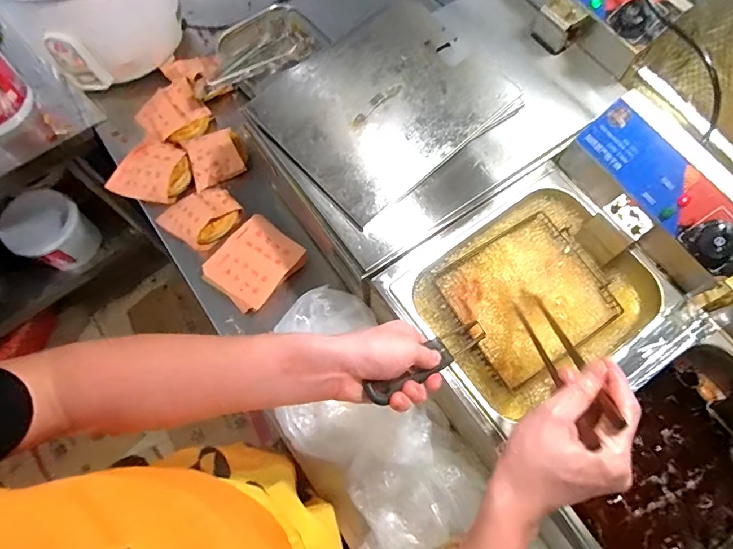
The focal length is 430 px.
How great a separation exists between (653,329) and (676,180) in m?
0.192

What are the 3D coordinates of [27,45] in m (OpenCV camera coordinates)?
(-0.575, -0.390, 0.772)

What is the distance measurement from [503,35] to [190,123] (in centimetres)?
58.2

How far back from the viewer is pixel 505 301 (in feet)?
1.919

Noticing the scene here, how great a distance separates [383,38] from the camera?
0.655 meters

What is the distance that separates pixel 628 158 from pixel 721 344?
0.267m

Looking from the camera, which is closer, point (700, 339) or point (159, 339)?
point (159, 339)

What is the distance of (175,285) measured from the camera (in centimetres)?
150.1

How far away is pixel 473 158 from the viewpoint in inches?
25.04

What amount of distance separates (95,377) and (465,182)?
50.0 cm

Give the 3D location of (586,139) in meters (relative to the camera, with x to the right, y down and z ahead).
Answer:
(0.298, -0.182, 0.565)

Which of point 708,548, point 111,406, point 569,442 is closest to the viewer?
point 569,442

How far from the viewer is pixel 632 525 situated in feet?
1.737

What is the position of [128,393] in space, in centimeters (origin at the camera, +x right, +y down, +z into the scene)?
(-19.4, 9.7, 36.7)

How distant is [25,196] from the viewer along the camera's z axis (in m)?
1.117

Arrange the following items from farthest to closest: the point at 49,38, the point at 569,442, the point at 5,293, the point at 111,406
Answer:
1. the point at 5,293
2. the point at 49,38
3. the point at 111,406
4. the point at 569,442

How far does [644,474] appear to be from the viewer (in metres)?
0.546

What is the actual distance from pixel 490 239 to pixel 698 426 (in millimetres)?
378

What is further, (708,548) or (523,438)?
(708,548)

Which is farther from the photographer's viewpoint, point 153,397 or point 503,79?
point 503,79

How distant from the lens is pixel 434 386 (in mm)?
434

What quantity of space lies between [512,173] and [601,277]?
0.196 meters

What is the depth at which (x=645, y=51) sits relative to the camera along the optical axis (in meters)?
0.617
